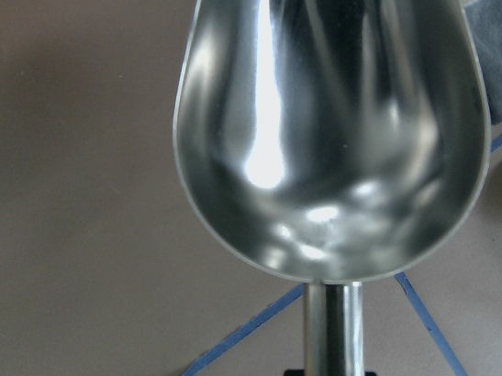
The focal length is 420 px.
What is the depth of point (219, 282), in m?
0.356
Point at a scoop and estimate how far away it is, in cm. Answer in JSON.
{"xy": [331, 122], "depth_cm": 16.0}
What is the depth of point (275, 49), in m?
0.164
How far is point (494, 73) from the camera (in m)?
0.389
